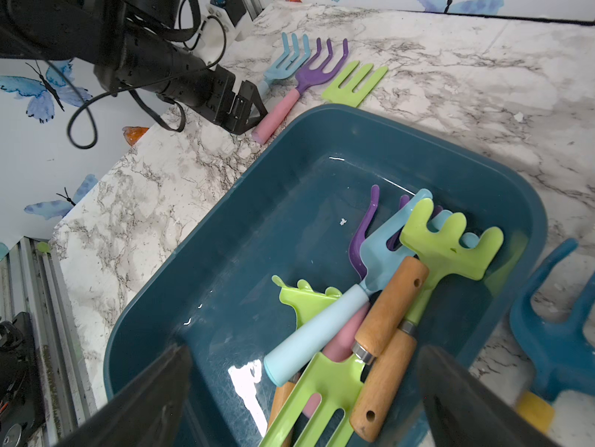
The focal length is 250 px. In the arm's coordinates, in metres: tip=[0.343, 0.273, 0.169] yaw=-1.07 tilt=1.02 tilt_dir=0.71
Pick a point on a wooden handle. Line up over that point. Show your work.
Wooden handle: pixel (373, 404)
Where the gripper would land: (348, 371)
Offset right in the image ≈ 0.016 m
Offset up in the image ≈ -0.020 m
Image right, in the arm's axes = (cos(yaw), sin(yaw)) = (cos(-1.07), sin(-1.07)) = (0.480, -0.877)
Image up, in the arm's axes = (-sin(yaw), cos(yaw)) = (0.877, 0.480)
Move = offset right × image right + offset up × image up = 0.016 × (0.480, -0.877) + (-0.020) × (0.877, 0.480) = (-0.010, -0.024) m
New position = tip + move = (0.343, 0.273) + (-0.010, -0.024) = (0.333, 0.249) m
Distance to move = √((-0.010)² + (-0.024)²) = 0.026 m
Lined up already (within 0.02 m)? 0.026 ≥ 0.02, so no
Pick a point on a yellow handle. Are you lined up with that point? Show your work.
Yellow handle: pixel (534, 408)
Where the gripper would land: (348, 371)
Offset right in the image ≈ 0.119 m
Offset up in the image ≈ -0.020 m
Image right, in the arm's axes = (cos(yaw), sin(yaw)) = (cos(-1.07), sin(-1.07)) = (0.480, -0.877)
Image up, in the arm's axes = (-sin(yaw), cos(yaw)) = (0.877, 0.480)
Move = offset right × image right + offset up × image up = 0.119 × (0.480, -0.877) + (-0.020) × (0.877, 0.480) = (0.040, -0.114) m
New position = tip + move = (0.343, 0.273) + (0.040, -0.114) = (0.383, 0.159) m
Distance to move = √(0.040² + (-0.114)²) = 0.121 m
Lined up (within 0.02 m)? 0.121 ≥ 0.02, so no
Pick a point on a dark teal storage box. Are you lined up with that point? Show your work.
Dark teal storage box: pixel (271, 230)
Where the gripper would land: (348, 371)
Offset right in the image ≈ -0.086 m
Offset up in the image ≈ 0.143 m
Image right, in the arm's axes = (cos(yaw), sin(yaw)) = (cos(-1.07), sin(-1.07)) = (0.480, -0.877)
Image up, in the arm's axes = (-sin(yaw), cos(yaw)) = (0.877, 0.480)
Move = offset right × image right + offset up × image up = -0.086 × (0.480, -0.877) + 0.143 × (0.877, 0.480) = (0.084, 0.144) m
New position = tip + move = (0.343, 0.273) + (0.084, 0.144) = (0.427, 0.417) m
Distance to move = √(0.084² + 0.144²) = 0.167 m
Lined up (within 0.02 m)? 0.167 ≥ 0.02, so no
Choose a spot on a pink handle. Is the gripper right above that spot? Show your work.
Pink handle: pixel (276, 115)
Where the gripper would land: (348, 371)
Offset right in the image ≈ -0.082 m
Offset up in the image ≈ 0.322 m
Image right, in the arm's axes = (cos(yaw), sin(yaw)) = (cos(-1.07), sin(-1.07)) = (0.480, -0.877)
Image up, in the arm's axes = (-sin(yaw), cos(yaw)) = (0.877, 0.480)
Move = offset right × image right + offset up × image up = -0.082 × (0.480, -0.877) + 0.322 × (0.877, 0.480) = (0.243, 0.226) m
New position = tip + move = (0.343, 0.273) + (0.243, 0.226) = (0.586, 0.499) m
Distance to move = √(0.243² + 0.226²) = 0.332 m
Lined up (within 0.02 m)? 0.332 ≥ 0.02, so no
